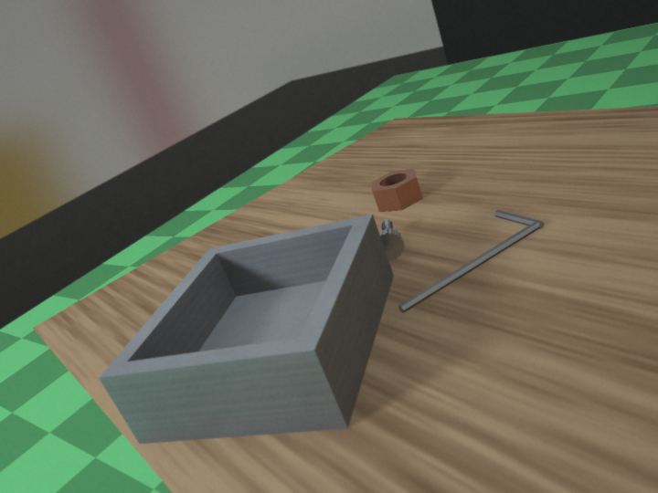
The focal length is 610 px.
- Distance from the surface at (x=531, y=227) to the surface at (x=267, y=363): 138 millimeters
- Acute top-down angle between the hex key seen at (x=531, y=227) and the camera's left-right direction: 28°
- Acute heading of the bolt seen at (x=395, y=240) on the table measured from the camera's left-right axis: 87°
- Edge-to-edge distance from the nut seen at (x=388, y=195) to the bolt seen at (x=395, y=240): 30 millimeters
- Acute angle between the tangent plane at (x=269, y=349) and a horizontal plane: 0°
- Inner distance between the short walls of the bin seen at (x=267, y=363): 78 millimeters
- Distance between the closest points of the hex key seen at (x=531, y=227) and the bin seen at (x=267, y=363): 7 millimeters
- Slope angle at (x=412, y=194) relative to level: 90°
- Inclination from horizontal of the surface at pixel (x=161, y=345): 90°
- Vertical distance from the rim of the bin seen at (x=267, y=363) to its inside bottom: 24 millimeters
